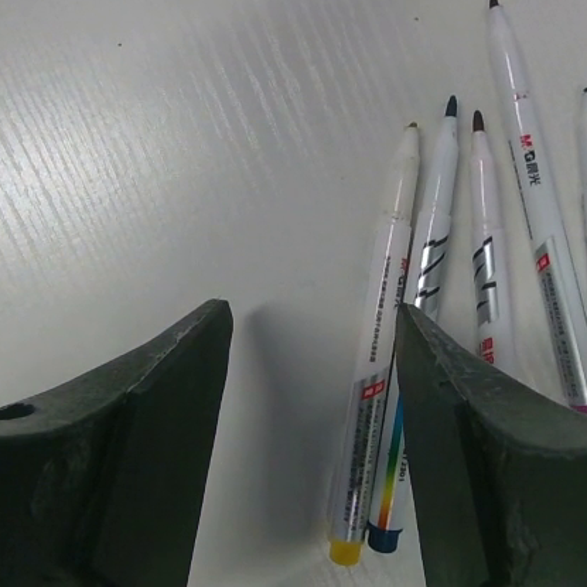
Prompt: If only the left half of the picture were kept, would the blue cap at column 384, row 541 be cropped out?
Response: yes

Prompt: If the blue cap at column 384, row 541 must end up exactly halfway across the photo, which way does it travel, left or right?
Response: left

